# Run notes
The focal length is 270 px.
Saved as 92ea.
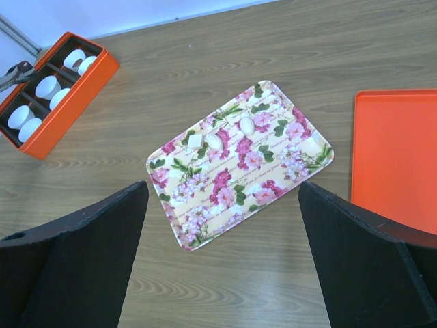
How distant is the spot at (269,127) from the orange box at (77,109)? 486 mm
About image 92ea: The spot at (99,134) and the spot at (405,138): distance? 611 mm
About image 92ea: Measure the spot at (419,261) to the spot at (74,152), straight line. 692 mm
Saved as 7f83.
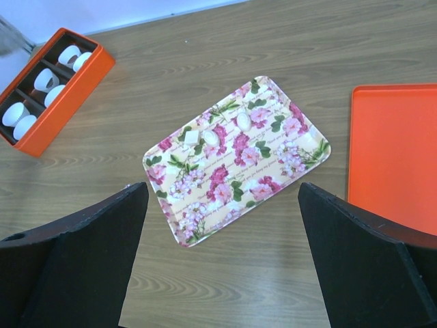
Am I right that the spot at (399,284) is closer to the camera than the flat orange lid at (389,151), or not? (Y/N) Y
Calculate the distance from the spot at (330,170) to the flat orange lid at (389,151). 91 mm
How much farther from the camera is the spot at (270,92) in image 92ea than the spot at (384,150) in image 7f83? 108 mm
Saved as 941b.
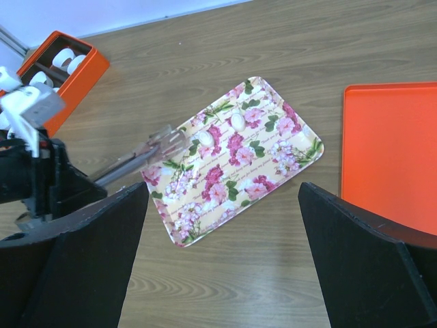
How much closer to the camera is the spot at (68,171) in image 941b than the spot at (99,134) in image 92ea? 304 mm
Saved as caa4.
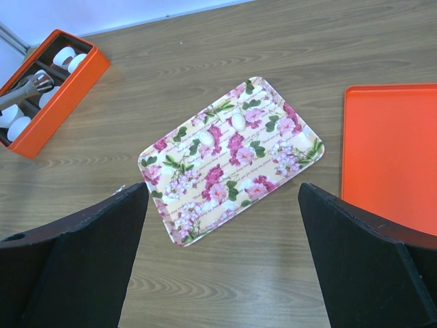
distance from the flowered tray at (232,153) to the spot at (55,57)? 606 mm
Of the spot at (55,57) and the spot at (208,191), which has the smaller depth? the spot at (208,191)
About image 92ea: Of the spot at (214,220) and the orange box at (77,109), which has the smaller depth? the spot at (214,220)
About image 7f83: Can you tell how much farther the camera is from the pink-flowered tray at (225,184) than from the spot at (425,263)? 404 mm
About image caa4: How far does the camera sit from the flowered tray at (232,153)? 483 mm
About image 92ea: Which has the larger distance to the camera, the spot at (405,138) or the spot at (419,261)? the spot at (405,138)
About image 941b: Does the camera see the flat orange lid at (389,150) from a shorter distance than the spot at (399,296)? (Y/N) N
